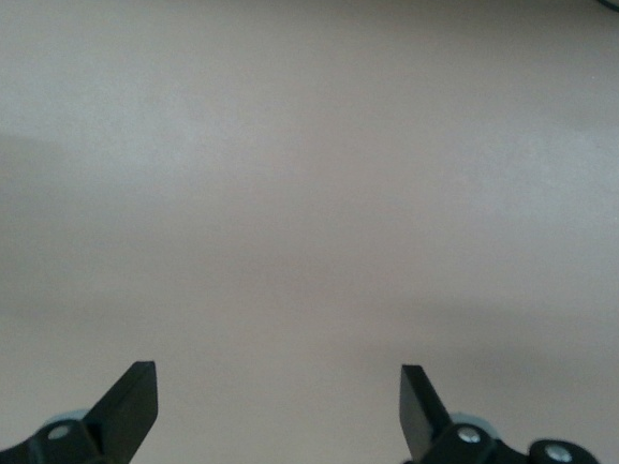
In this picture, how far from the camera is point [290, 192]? 56.9 centimeters
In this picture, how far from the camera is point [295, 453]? 59.2 centimeters
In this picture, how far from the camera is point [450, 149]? 56.2 centimeters
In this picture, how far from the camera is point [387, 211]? 56.8 centimeters
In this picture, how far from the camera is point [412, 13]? 55.0 centimeters
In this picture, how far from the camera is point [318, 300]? 57.8 centimeters
